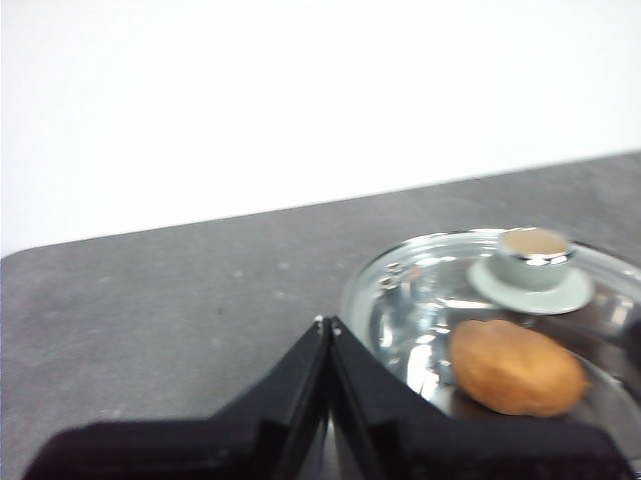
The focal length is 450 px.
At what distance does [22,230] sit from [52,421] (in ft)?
1.429

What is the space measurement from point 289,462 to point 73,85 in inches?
29.10

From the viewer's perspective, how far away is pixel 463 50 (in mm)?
780

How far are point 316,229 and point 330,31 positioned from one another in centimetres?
31.2

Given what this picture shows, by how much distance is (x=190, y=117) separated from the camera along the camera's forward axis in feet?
2.384

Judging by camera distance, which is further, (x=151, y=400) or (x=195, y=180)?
(x=195, y=180)

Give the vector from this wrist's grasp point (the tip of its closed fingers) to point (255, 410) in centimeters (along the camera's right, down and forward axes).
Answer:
(-1.3, 0.3, -5.1)

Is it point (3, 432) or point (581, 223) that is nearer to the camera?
point (3, 432)

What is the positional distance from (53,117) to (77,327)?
33.0cm

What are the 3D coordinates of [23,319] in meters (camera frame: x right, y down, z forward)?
(-0.382, 0.099, 0.574)

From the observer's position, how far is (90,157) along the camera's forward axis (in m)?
0.716

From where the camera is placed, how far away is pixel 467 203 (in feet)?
2.598

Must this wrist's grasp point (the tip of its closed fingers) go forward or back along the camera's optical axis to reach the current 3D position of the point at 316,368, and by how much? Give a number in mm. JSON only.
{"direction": "back", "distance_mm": 33}

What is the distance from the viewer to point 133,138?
720mm

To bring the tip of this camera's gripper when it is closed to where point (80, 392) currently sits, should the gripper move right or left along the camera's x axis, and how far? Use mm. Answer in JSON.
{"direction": "left", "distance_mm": 247}

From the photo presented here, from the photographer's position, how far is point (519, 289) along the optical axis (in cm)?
28.1

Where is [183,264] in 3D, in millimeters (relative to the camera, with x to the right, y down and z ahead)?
(-213, 35, 674)

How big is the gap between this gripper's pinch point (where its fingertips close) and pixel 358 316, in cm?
18.9

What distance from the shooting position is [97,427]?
57mm

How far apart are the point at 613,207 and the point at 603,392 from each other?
49.1 cm

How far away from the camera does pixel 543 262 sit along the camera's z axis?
0.266 meters

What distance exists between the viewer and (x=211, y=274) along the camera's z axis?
642 mm

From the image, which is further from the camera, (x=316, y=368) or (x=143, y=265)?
(x=143, y=265)

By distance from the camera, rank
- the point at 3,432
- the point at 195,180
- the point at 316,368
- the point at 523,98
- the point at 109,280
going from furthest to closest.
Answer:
the point at 523,98, the point at 195,180, the point at 109,280, the point at 3,432, the point at 316,368

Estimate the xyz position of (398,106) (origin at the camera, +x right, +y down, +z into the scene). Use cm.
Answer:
(12.4, -23.7, 80.3)

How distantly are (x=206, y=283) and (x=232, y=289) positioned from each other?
1.75 inches

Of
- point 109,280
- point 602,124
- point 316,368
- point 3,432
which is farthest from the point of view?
point 602,124
